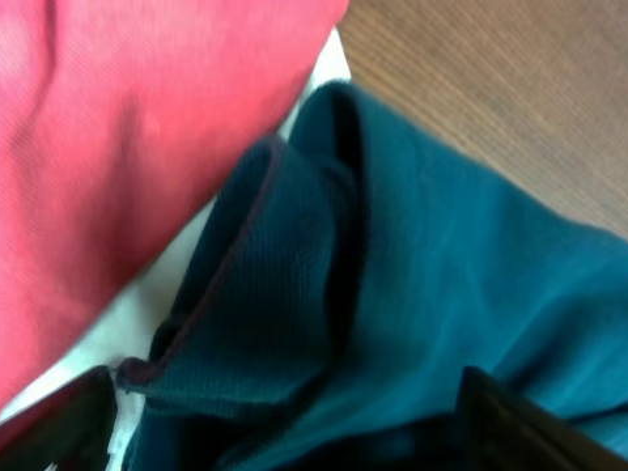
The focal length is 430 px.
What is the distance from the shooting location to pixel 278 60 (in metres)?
0.090

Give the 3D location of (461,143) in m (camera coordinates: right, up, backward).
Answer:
(0.050, 0.031, -0.148)

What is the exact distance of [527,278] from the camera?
5.48 inches

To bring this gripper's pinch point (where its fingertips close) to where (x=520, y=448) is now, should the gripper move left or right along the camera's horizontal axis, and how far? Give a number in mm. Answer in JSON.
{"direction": "right", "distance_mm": 41}

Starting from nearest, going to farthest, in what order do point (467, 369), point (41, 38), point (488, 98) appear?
1. point (41, 38)
2. point (467, 369)
3. point (488, 98)

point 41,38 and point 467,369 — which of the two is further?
point 467,369

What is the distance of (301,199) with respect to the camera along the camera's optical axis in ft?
0.252

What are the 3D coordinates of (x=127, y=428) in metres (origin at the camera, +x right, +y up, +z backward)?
(-0.049, -0.051, -0.109)

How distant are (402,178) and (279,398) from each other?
0.169 ft

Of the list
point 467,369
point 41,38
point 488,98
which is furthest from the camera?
point 488,98

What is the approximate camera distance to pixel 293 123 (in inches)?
3.96

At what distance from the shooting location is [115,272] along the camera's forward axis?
0.311 feet

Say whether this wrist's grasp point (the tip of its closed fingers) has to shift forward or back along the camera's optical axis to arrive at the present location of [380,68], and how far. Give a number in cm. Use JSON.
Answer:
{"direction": "forward", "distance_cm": 3.0}

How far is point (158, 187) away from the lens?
93 millimetres

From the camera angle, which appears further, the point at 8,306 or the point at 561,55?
the point at 561,55

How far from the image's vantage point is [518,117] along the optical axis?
0.158 metres

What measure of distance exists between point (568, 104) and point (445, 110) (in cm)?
6.3

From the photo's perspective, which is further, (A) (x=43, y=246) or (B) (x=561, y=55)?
(B) (x=561, y=55)

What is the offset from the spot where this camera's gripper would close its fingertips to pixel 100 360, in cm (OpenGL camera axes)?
(-4.7, 0.3, -0.7)

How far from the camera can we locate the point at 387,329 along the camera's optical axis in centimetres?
8.8

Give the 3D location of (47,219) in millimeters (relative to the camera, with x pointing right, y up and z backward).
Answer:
(-54, 3, -83)

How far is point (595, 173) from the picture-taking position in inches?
7.44

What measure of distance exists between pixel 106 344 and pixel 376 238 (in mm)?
71

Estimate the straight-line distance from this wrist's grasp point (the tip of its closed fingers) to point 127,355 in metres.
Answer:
0.042

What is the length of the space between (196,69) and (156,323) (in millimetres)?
63

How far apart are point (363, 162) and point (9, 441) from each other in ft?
0.244

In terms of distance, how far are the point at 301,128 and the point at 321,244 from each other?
33 mm
